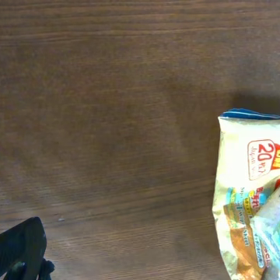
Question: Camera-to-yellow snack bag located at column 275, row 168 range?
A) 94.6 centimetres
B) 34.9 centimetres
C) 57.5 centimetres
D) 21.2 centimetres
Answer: D

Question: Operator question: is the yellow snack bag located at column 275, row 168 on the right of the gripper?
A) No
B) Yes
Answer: B

